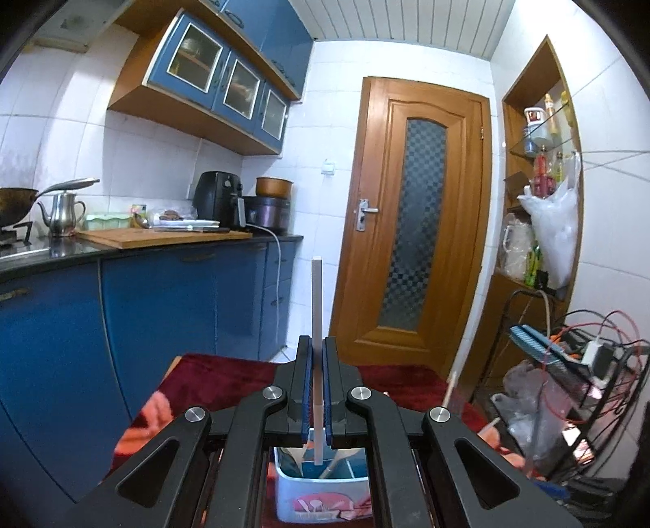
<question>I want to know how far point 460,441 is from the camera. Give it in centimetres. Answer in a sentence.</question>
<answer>Point 460,441 lies at roughly 5.2cm from the camera.</answer>
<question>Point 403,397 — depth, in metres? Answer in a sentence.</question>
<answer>The range from the camera to point 403,397 is 0.415m.</answer>
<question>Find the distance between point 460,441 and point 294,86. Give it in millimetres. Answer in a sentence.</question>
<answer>The straight-line distance between point 460,441 and point 294,86 is 1781mm.</answer>
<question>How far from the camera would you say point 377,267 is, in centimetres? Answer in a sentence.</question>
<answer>In camera coordinates, point 377,267 has a depth of 140.8cm.</answer>
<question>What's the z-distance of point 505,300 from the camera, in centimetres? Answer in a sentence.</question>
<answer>Point 505,300 lies at roughly 97.6cm from the camera.</answer>
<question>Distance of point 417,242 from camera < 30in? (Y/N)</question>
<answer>N</answer>
